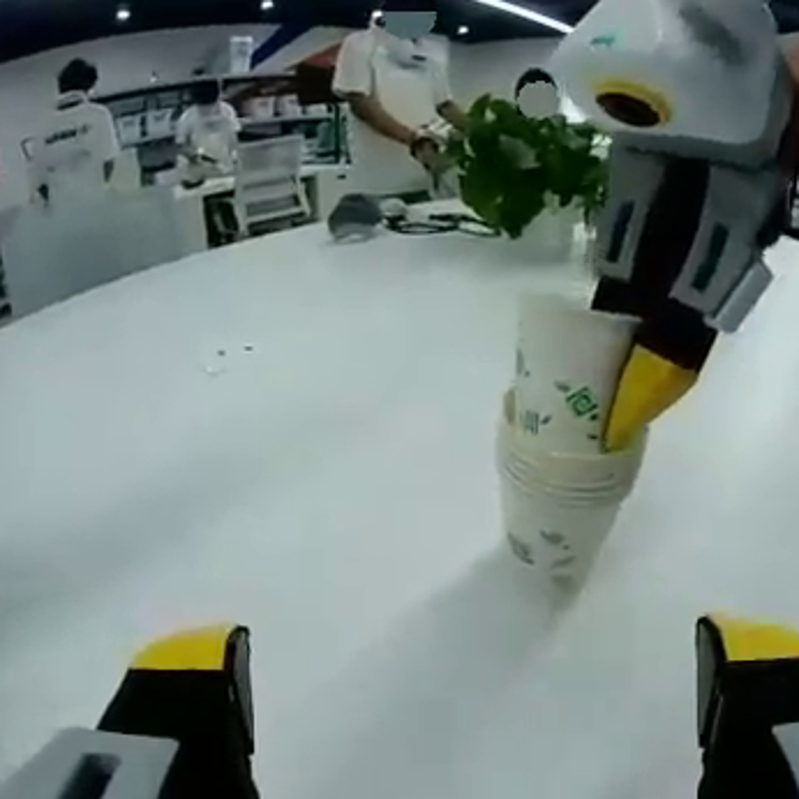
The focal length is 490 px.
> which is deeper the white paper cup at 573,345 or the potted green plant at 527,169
the potted green plant
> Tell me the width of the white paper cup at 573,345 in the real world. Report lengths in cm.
about 4.5 cm
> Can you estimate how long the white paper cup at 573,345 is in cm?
about 6.6 cm
